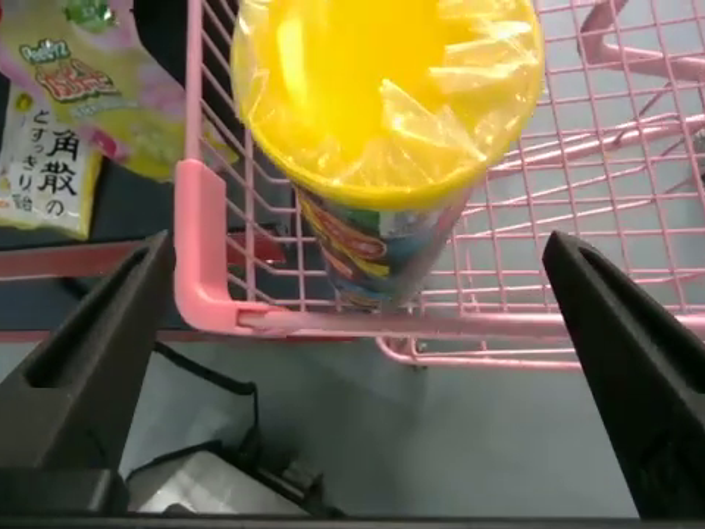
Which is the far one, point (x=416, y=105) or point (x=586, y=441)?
Point (x=586, y=441).
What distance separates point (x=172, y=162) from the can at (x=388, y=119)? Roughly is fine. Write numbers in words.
Three hundred seventy-one millimetres.
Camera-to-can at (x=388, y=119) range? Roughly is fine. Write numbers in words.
One hundred five millimetres.
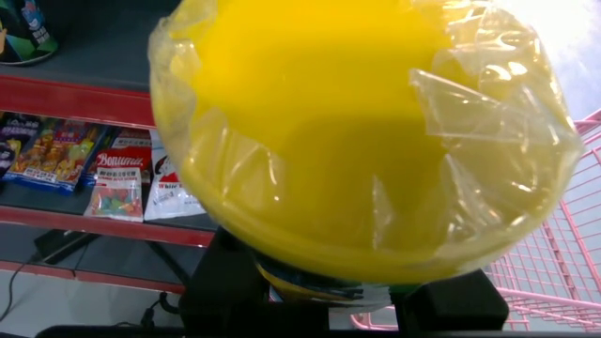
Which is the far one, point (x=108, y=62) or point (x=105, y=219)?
Point (x=105, y=219).
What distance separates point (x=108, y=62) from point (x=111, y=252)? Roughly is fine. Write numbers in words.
Nine hundred five millimetres.
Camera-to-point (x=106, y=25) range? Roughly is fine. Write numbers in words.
Three hundred seventy-five millimetres.
